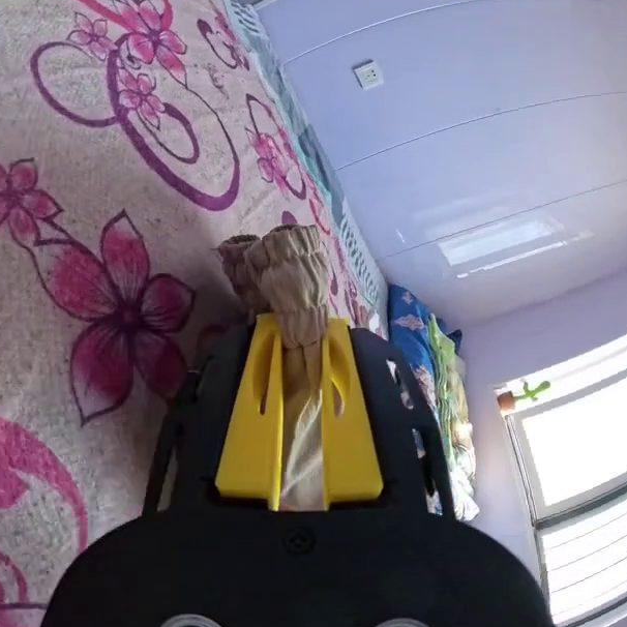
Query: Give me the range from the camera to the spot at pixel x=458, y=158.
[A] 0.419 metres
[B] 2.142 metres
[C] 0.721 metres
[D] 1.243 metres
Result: D
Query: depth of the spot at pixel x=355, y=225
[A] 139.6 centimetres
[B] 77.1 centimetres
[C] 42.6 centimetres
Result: A
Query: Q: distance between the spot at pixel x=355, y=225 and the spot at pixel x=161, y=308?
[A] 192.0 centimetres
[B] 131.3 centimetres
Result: B
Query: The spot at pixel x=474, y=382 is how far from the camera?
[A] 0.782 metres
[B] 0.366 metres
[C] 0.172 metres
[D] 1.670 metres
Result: D
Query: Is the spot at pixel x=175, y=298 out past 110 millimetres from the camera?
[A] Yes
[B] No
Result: A
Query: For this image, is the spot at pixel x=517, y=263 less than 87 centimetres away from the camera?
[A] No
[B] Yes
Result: A
